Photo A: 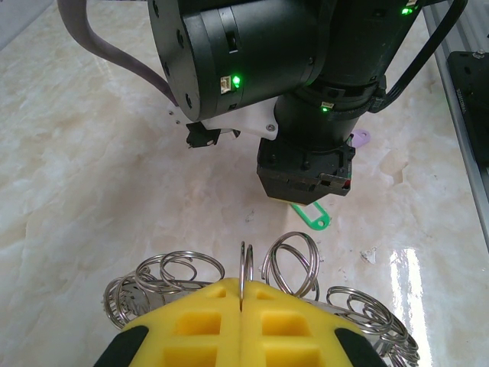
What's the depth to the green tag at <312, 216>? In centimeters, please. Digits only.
29.4
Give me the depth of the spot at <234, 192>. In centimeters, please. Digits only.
31.9
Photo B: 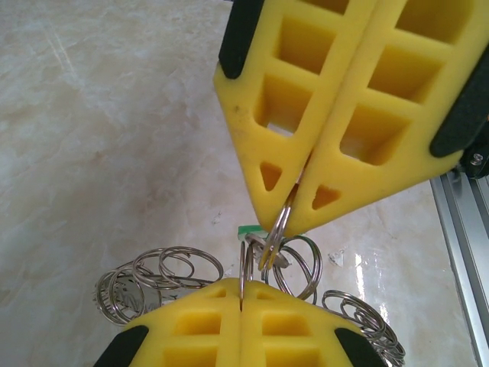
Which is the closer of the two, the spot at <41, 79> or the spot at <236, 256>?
spot at <236, 256>
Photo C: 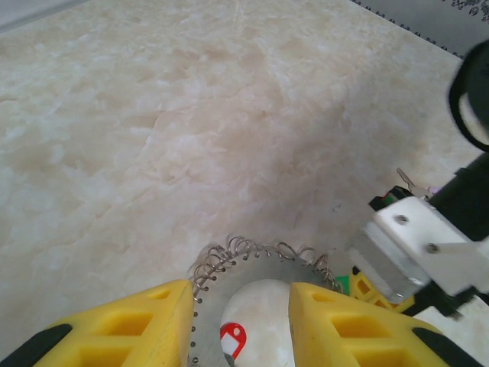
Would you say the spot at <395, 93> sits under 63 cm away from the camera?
Yes
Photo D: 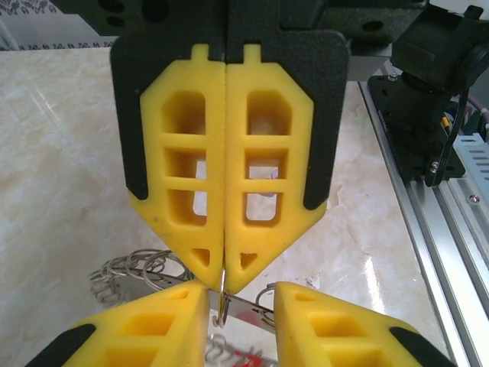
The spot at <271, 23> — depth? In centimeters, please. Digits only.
6.1
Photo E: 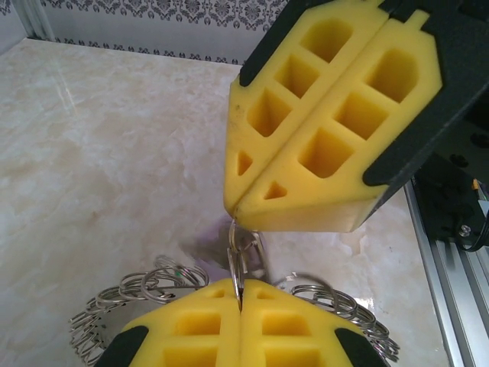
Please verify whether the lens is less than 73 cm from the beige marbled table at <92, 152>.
Yes
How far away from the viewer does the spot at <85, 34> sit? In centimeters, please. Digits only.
66.7
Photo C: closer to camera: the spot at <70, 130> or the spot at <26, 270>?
spot at <26, 270>
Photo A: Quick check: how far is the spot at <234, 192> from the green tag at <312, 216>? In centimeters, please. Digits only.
8.3
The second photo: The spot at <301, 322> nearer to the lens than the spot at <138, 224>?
Yes
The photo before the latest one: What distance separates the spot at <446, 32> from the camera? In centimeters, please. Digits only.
28.1
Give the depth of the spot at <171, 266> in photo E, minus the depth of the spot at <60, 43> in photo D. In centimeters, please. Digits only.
-37.7
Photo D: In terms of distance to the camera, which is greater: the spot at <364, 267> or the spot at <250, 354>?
spot at <364, 267>
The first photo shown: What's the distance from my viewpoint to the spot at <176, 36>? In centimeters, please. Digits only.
11.0
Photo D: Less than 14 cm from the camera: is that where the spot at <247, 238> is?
Yes
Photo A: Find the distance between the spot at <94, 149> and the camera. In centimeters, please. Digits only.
36.8
